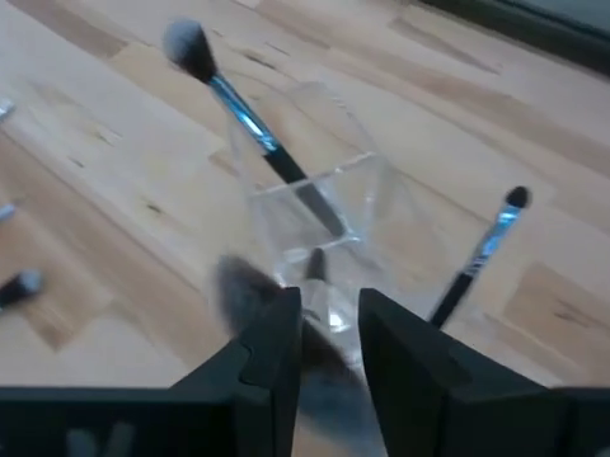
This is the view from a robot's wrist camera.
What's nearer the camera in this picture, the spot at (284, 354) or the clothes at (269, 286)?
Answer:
I don't see any clothes in this image.
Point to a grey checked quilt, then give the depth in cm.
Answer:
I'd need a view that shows the grey checked quilt, and this one doesn't.
Measure how far the fluffy-tipped brush at (216, 86) and the spot at (186, 80) are from each other.
Answer:
About 16.5cm apart.
